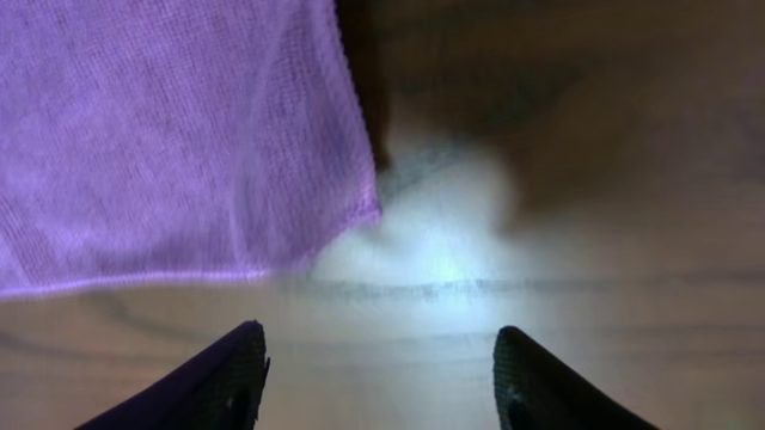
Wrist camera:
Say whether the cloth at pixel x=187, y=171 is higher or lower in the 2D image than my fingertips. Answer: higher
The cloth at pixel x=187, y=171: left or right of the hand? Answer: left
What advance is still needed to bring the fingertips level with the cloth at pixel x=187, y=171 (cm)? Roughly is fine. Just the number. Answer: 5
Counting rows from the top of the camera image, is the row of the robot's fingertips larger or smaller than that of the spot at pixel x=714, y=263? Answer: larger
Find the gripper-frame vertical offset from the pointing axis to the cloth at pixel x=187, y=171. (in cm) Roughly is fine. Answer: 3 up
